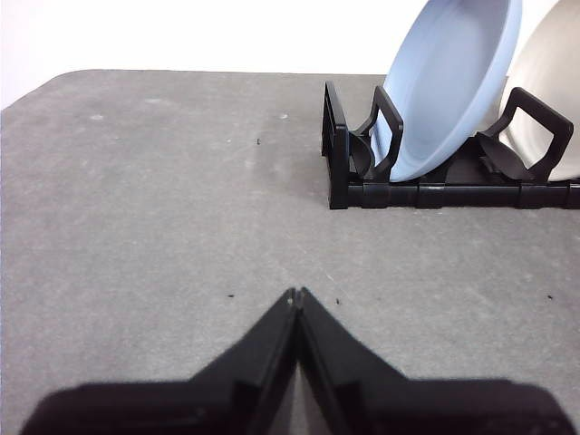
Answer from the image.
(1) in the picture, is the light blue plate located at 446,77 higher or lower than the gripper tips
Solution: higher
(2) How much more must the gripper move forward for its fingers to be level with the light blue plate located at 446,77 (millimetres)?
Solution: 300 millimetres
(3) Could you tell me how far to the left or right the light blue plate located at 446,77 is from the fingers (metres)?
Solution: 0.138 metres to the right
